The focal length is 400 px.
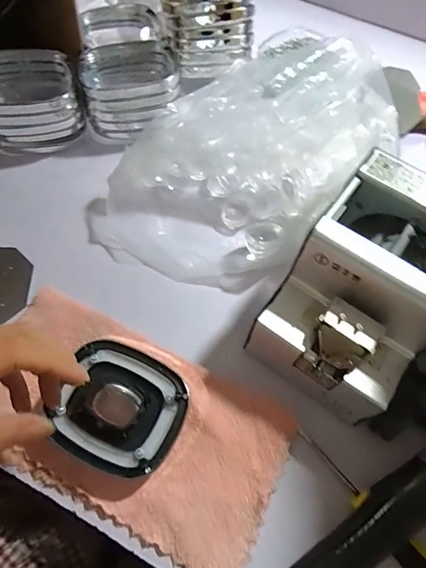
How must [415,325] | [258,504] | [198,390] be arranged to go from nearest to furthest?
[415,325]
[258,504]
[198,390]

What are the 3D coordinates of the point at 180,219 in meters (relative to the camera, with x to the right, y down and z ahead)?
(-0.039, -0.078, 0.481)

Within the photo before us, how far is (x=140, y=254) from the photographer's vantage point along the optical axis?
0.448 metres

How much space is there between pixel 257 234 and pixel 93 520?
30.9 centimetres

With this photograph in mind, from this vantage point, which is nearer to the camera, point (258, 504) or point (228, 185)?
point (258, 504)

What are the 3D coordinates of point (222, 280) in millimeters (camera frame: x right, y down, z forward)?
(10, -4, 444)

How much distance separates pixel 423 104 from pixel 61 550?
0.719 metres

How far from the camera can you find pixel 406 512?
303 millimetres

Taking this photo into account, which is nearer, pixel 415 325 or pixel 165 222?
pixel 415 325

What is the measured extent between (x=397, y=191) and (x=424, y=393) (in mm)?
187

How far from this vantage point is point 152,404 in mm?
346

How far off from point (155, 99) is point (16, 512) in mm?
472

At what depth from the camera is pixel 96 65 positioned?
0.505 m

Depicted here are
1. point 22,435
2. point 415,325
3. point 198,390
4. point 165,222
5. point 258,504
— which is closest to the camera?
point 22,435

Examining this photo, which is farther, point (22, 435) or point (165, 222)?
point (165, 222)

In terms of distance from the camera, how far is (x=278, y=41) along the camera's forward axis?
2.011 ft

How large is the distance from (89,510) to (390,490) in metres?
0.245

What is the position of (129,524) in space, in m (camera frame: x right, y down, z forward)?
(-0.069, 0.198, 0.327)

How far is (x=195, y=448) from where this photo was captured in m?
0.357

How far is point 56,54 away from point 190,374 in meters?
0.407

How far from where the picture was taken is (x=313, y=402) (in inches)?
15.20

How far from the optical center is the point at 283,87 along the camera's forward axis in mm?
479

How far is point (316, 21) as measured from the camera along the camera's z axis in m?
0.712
